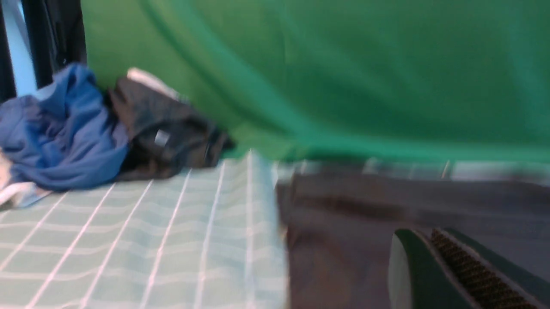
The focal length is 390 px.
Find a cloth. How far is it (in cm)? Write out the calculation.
Pixel: (63, 140)
Edge pixels: (34, 95), (87, 187)
Apparent size = sqrt((87 - 34)^2 + (187 - 95)^2) = 106 px
Physical size ≈ 14.3 cm
Depth = focal length * physical size / apparent size = 390 * 14.3 / 106 = 52.6 cm
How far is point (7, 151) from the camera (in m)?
0.479
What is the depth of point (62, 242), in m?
0.407
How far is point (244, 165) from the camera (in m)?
0.606
